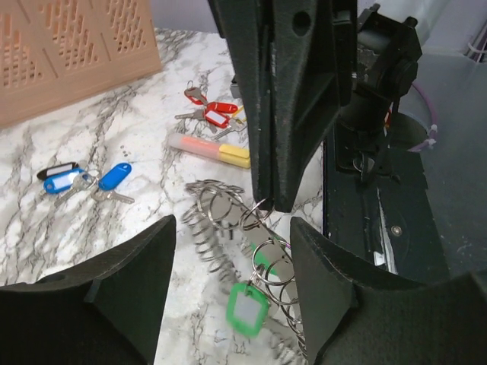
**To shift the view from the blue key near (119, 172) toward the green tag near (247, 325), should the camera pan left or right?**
Right.

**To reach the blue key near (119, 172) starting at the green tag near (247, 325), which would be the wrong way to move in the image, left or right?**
Right.

